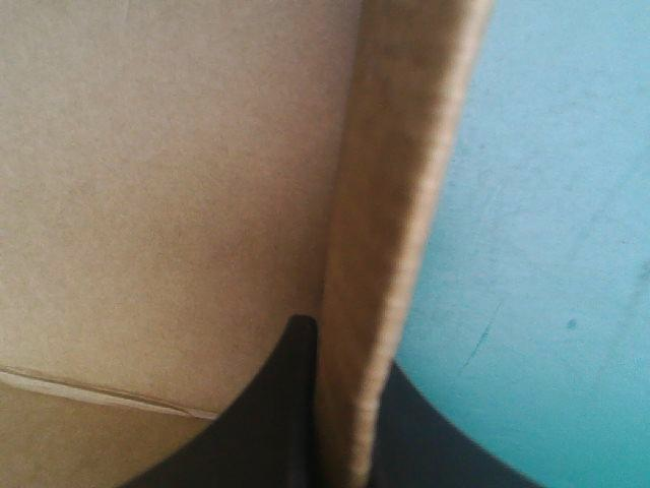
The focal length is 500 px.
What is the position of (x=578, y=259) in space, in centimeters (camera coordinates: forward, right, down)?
(22.0, 11.0, 1.7)

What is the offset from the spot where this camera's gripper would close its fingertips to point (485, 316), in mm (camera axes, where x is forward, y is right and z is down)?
(103, 71, 11)

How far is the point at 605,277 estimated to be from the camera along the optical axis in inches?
8.65

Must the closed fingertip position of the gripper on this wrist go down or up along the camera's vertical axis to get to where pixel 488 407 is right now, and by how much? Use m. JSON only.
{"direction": "down", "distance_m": 0.053}

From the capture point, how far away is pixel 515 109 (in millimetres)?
214

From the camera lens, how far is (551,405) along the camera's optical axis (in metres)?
0.23

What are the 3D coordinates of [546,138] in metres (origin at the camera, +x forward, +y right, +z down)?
(0.215, 0.095, -0.035)

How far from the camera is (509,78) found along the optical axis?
21.3 cm

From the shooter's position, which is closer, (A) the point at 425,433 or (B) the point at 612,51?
(A) the point at 425,433

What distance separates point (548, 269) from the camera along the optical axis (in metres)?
0.22

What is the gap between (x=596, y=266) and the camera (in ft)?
0.72

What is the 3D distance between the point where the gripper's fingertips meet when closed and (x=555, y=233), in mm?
141

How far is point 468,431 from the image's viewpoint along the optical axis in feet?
0.77

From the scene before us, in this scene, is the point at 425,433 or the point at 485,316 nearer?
the point at 425,433

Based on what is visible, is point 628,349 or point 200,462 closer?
point 200,462

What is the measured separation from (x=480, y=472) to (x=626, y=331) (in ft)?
0.64

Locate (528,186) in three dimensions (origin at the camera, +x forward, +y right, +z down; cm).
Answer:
(21.7, 8.8, -1.5)

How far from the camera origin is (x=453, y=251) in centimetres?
22.3

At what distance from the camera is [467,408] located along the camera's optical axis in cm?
23.2

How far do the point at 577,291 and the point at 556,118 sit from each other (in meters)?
0.08

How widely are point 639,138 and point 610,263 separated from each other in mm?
54

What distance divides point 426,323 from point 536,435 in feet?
0.24

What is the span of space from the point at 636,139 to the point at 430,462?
0.20 metres

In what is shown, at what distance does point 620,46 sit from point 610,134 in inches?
1.42

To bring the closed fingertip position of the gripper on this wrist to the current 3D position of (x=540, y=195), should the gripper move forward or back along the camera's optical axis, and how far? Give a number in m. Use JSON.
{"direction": "forward", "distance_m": 0.095}
